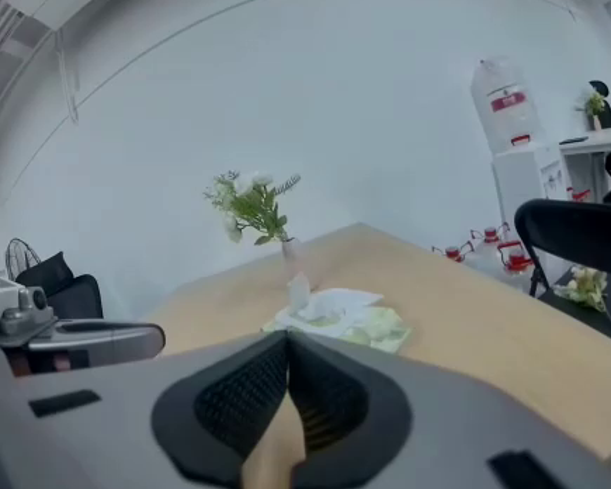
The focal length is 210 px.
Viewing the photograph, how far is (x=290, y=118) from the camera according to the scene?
2.902ft

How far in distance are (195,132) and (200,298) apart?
77.5 cm

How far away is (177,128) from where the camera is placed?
868 mm

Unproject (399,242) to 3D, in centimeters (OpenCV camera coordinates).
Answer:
(25.6, -0.4, 55.4)

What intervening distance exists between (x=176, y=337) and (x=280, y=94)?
1040 millimetres

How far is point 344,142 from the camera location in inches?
35.97

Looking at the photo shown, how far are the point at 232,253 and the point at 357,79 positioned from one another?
105.7cm

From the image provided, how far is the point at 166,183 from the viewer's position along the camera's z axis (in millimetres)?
921

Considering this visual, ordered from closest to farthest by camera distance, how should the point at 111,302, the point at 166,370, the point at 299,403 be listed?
the point at 166,370 → the point at 299,403 → the point at 111,302

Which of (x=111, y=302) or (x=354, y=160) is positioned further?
(x=111, y=302)

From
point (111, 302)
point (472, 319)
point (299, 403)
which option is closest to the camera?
point (299, 403)

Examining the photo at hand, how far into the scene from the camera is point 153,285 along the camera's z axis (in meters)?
1.034

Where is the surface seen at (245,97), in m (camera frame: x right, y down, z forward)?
(-0.284, -0.697, 0.854)

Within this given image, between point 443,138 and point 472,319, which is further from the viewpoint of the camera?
point 443,138

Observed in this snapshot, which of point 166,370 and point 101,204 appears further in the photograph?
point 101,204

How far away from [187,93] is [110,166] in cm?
61.1

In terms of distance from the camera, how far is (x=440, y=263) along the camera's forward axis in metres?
0.373

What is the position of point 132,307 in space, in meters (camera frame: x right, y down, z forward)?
(-1.055, 0.402, 1.062)

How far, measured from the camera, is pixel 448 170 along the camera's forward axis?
94.5 cm

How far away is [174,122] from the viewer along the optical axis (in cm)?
86.0

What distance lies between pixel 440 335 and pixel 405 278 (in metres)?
0.161

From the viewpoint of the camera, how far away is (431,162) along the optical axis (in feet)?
3.073

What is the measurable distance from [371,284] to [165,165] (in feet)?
3.550
